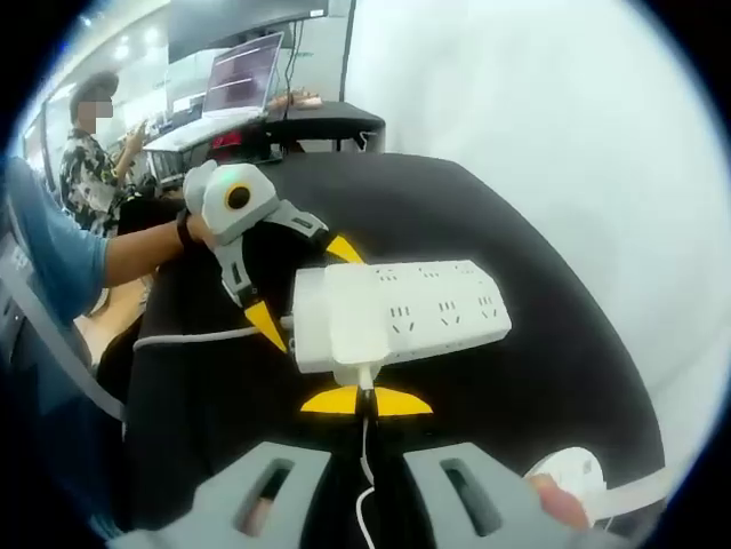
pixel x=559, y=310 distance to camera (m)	0.262
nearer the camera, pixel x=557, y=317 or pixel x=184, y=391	pixel x=184, y=391
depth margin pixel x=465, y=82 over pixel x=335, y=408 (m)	0.429
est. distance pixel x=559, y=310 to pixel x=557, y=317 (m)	0.017
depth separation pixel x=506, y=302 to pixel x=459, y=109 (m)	0.316
